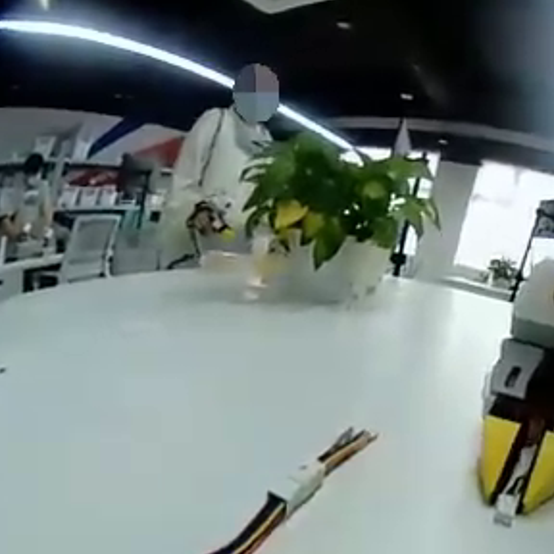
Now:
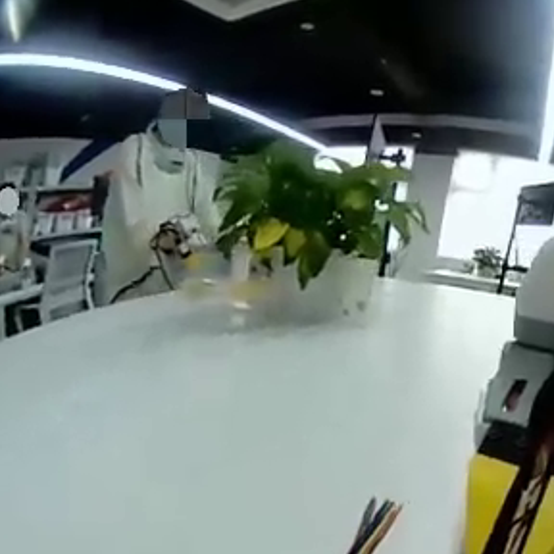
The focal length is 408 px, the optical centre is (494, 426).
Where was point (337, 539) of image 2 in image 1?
[313, 454]
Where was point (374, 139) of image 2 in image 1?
[399, 142]
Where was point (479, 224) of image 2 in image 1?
[497, 234]
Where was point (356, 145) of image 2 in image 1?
[382, 146]
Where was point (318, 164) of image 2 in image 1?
[342, 157]
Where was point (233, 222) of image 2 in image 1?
[257, 203]
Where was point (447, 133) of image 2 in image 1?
[473, 143]
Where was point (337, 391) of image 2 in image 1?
[337, 354]
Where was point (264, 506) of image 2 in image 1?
[254, 425]
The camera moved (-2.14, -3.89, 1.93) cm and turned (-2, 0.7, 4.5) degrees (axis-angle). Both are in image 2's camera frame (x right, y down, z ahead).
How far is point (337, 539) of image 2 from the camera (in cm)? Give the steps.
In image 1: (313, 454)
Lens distortion: too large to triangulate
Depth: about 18.0 cm
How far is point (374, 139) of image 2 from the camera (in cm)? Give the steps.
In image 1: (399, 142)
Lens distortion: too large to triangulate
Depth: about 155.1 cm
